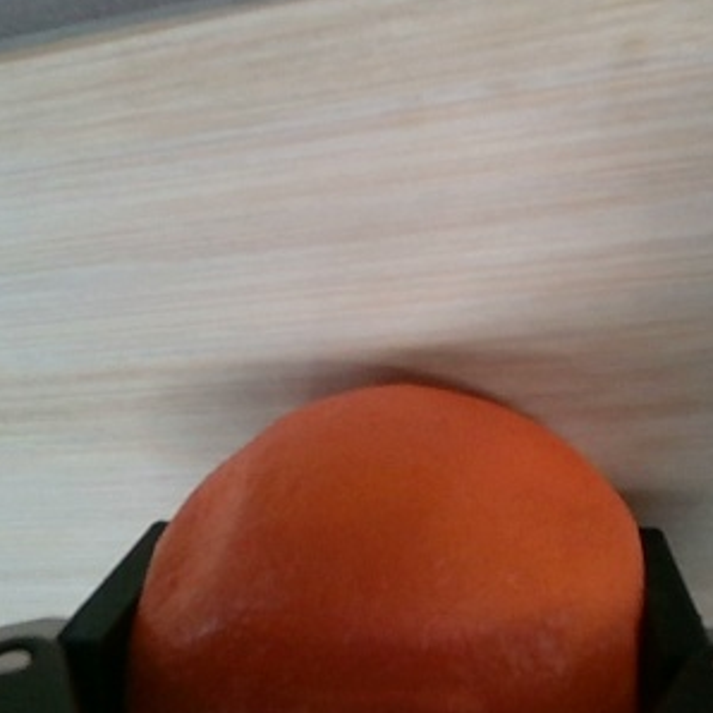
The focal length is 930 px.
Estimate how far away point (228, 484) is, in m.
0.129
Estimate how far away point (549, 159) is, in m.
0.129
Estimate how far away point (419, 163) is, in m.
0.134
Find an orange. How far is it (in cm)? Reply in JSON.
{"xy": [391, 606], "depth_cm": 10.9}
